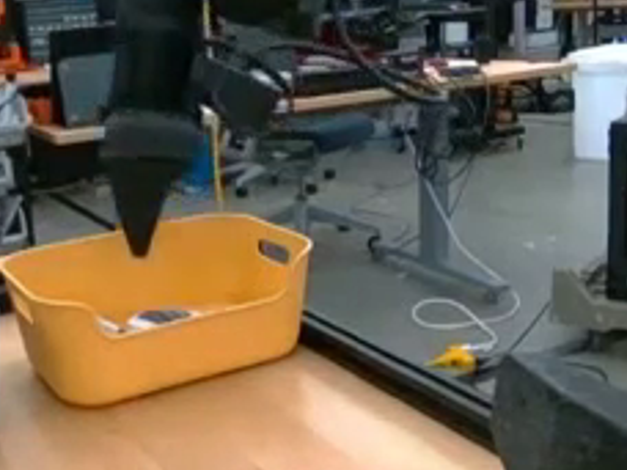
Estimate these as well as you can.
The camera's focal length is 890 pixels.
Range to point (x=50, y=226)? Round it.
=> 328cm.
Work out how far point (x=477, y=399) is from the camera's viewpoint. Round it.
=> 53cm.
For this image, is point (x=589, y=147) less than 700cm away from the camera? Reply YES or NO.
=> YES.
